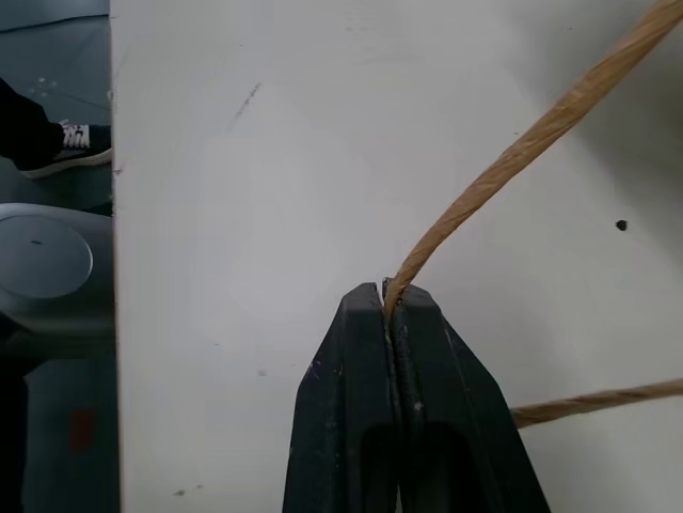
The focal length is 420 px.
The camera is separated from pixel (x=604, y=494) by 0.084 metres.
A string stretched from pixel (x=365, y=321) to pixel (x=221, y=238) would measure 0.066 metres.
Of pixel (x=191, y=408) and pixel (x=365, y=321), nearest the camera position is pixel (x=365, y=321).
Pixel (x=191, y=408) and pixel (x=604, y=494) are 0.094 metres apart.
